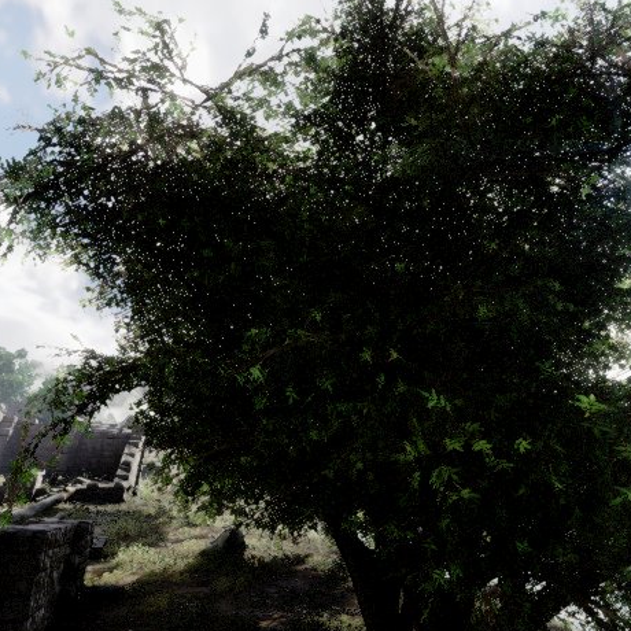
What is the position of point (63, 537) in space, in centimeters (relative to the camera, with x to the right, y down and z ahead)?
(-611, 532, 1116)

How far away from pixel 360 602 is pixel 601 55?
5699mm

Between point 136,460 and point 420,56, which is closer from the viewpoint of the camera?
point 420,56

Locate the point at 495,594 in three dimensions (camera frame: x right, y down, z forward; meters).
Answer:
(0.90, 1.38, 2.29)

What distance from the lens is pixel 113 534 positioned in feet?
62.5

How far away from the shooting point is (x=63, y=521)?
11835mm

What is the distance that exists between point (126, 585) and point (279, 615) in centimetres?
541

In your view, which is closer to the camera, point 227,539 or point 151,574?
point 151,574

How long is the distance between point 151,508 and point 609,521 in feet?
91.2

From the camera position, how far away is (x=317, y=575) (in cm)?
1559

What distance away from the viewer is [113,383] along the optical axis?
13.8 feet

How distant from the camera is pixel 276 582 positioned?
48.2 feet

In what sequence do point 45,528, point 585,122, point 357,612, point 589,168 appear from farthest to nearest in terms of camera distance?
point 357,612 > point 45,528 > point 589,168 > point 585,122

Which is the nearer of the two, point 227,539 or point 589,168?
point 589,168

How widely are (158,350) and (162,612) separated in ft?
37.4

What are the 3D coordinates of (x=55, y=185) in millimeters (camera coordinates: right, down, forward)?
(-1763, -892, 2941)

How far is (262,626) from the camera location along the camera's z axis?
10793 millimetres

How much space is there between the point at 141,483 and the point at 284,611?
107 ft

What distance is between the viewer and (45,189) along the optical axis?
291 cm

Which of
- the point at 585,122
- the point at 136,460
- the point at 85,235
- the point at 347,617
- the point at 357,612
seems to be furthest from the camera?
the point at 136,460

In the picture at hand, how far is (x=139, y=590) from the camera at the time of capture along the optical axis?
533 inches

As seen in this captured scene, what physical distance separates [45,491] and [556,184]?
30.1m

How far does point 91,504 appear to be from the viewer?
2546cm
